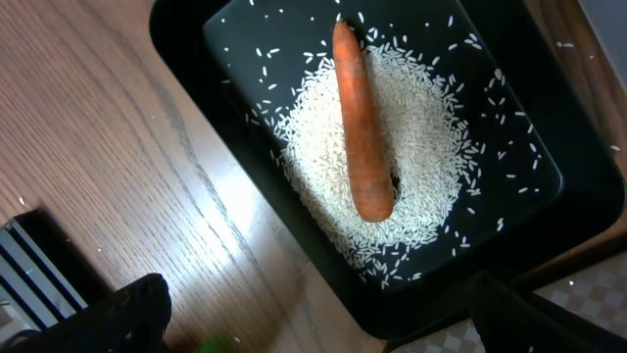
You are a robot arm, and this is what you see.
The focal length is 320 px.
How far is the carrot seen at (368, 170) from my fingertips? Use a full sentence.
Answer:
The straight-line distance between the gripper tips and the carrot seen at (368, 170) is 12.6 centimeters.
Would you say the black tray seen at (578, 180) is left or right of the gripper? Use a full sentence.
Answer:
With respect to the fingers, the black tray seen at (578, 180) is located on the right.
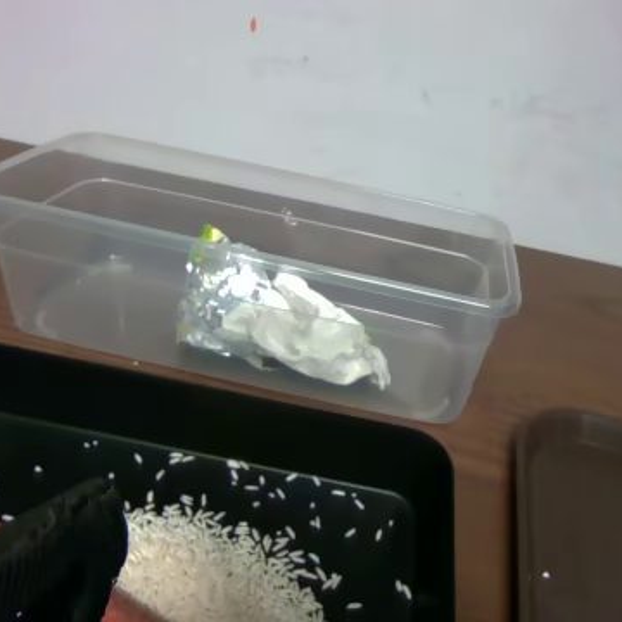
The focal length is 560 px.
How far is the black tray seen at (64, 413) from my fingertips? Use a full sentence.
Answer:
The straight-line distance between the gripper tips and the black tray seen at (64, 413) is 26.3 centimeters.
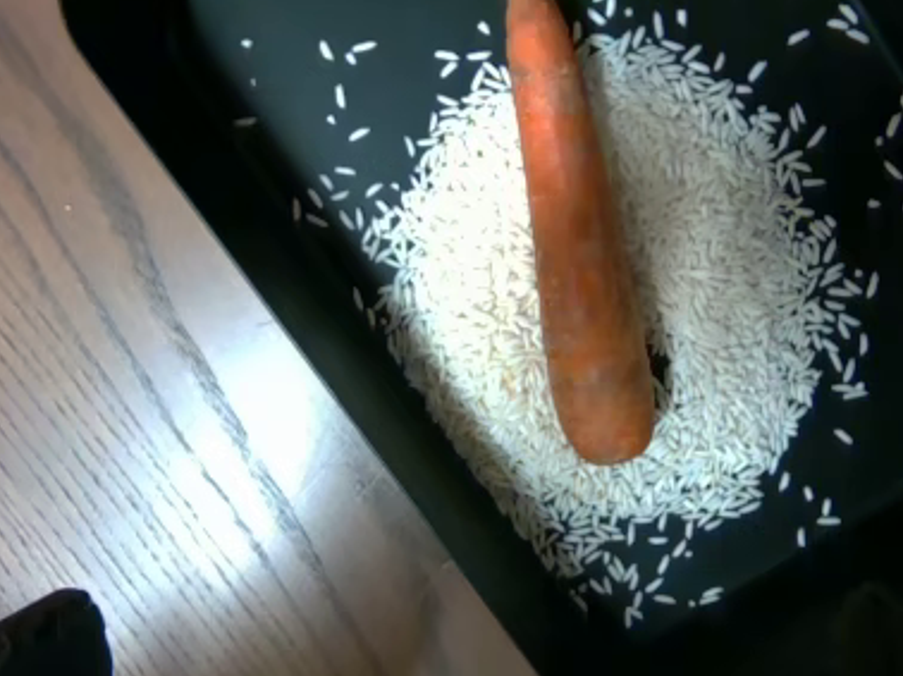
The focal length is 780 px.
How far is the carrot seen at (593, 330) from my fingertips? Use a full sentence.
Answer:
The straight-line distance between the gripper tips and the carrot seen at (593, 330) is 12.7 centimeters.
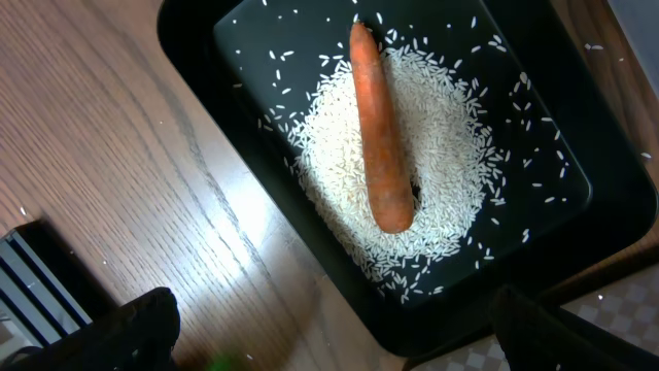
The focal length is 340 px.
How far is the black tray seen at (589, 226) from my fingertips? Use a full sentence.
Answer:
The straight-line distance between the gripper tips and the black tray seen at (589, 226) is 21.4 centimeters.
